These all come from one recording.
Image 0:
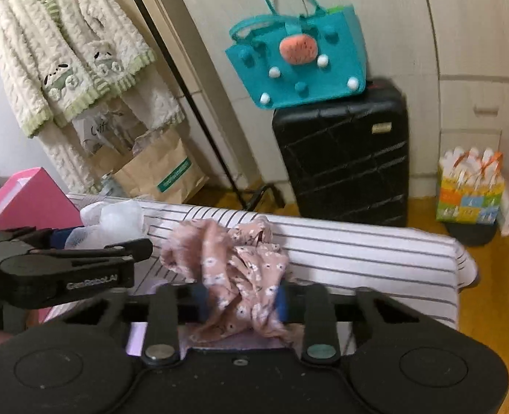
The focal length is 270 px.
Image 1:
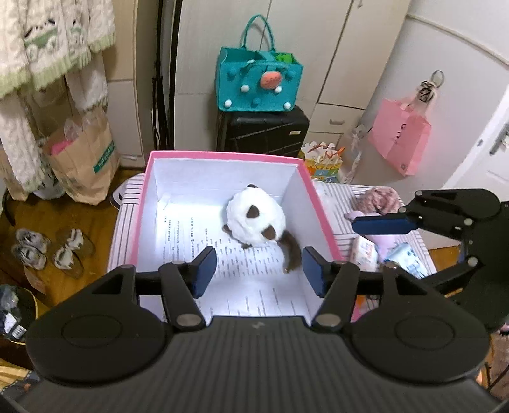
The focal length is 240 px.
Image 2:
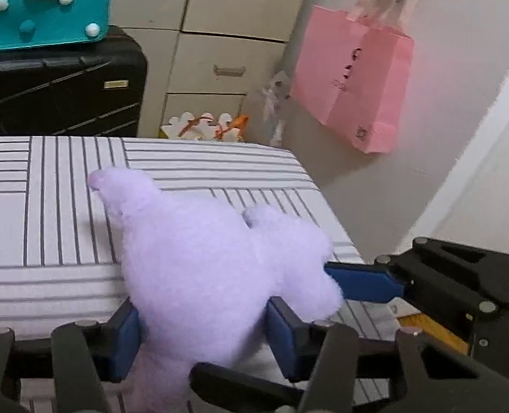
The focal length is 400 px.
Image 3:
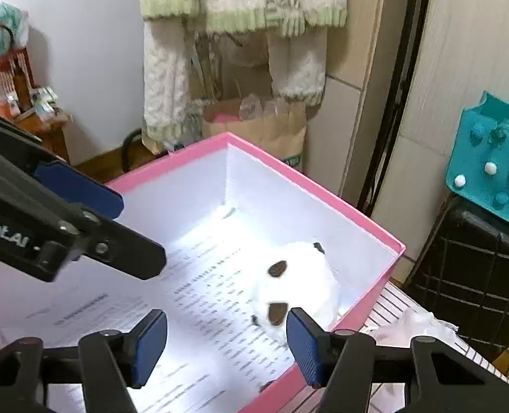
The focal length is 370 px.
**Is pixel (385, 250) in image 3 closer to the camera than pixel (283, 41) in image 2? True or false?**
True.

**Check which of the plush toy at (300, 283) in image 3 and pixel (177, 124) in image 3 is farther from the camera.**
Pixel (177, 124) in image 3.

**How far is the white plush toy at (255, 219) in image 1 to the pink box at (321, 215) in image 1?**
8.1 centimeters.

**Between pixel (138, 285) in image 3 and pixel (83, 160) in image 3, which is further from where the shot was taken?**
Pixel (83, 160) in image 3.

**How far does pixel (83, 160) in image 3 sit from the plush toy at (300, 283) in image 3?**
136.3 centimeters.

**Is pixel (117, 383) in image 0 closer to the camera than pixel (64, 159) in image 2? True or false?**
True.

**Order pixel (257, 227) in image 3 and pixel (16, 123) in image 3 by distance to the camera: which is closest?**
Pixel (257, 227) in image 3.

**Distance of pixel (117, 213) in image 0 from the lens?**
21.5 centimeters.

